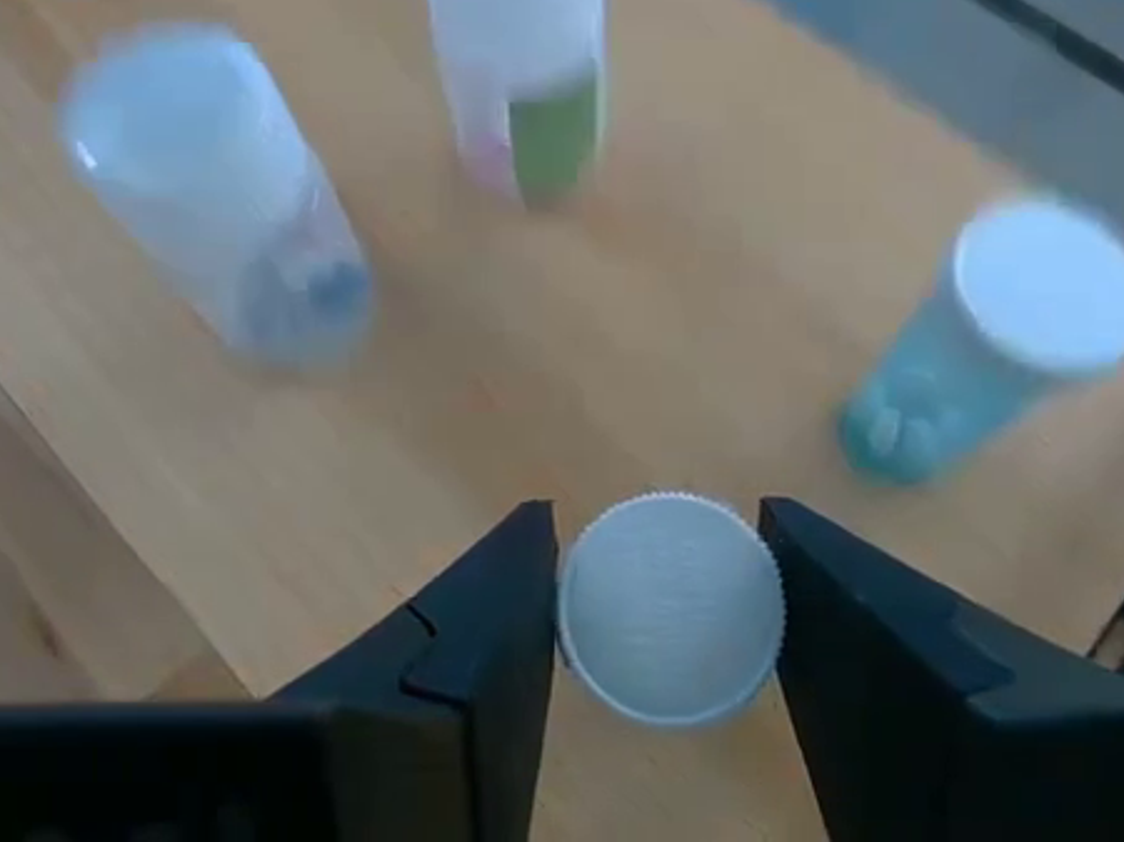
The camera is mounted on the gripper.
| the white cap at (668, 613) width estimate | 1 inch |
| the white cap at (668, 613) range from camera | 3 inches |
